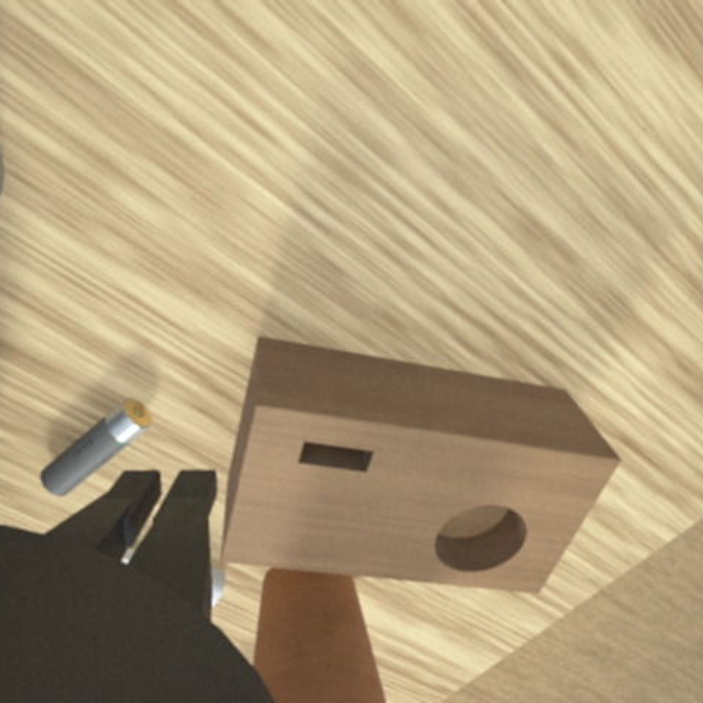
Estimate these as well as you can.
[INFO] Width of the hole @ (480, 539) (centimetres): 3.5
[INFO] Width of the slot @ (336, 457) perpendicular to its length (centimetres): 0.9
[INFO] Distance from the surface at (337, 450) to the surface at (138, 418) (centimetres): 7.8
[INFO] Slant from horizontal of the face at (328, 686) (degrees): 85
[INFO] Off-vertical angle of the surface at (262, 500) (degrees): 90
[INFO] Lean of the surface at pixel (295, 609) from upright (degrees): 5
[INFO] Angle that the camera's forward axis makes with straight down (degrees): 31
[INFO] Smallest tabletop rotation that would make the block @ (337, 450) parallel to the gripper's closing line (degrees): 14
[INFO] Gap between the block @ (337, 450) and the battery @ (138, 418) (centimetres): 3.4
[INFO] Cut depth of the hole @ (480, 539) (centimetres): 1.7
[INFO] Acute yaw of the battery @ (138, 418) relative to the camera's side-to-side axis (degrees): 39
